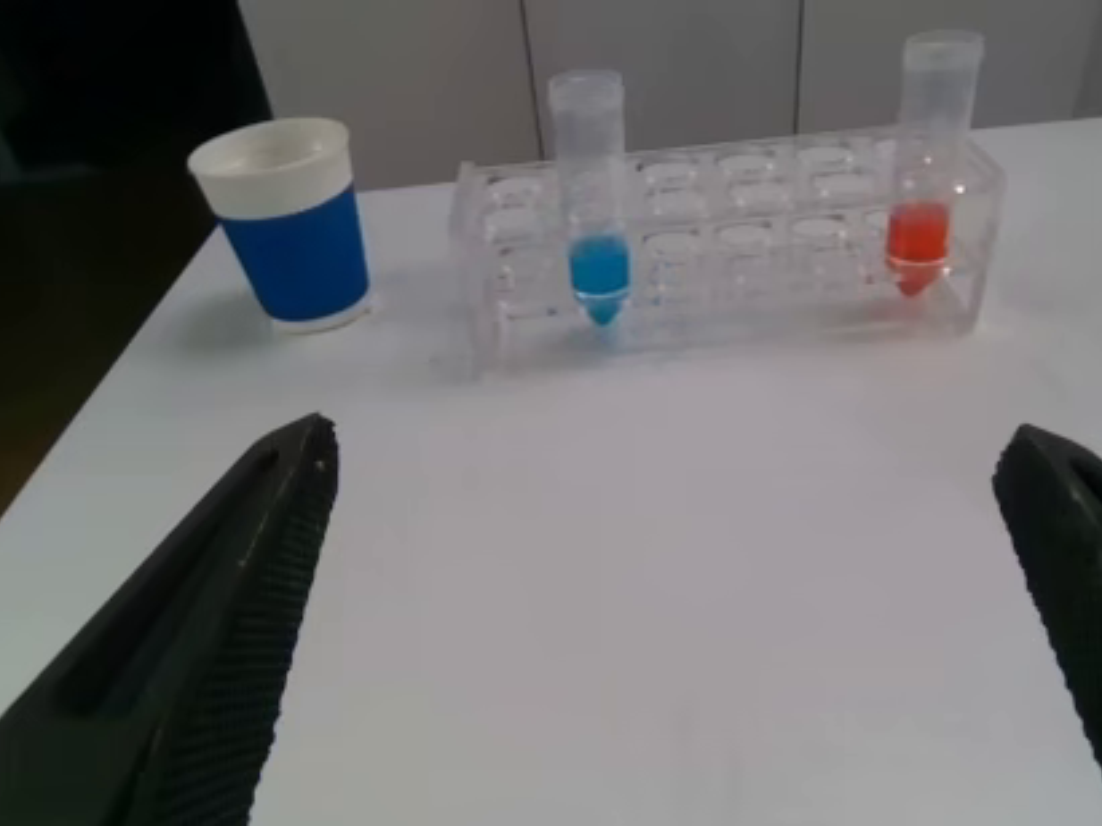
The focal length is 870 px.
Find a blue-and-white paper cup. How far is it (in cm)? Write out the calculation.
Pixel: (282, 240)
Edge pixels: (264, 124), (294, 328)
Apparent span = √((294 - 264)² + (328 - 124)²) = 206 px
Physical span ≈ 10.6 cm
Distance from the camera = focal length × physical span / apparent span = 870 × 10.6 / 206 = 44.8 cm
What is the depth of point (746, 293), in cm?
40.6
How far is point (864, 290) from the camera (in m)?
0.407
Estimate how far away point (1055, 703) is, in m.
0.253
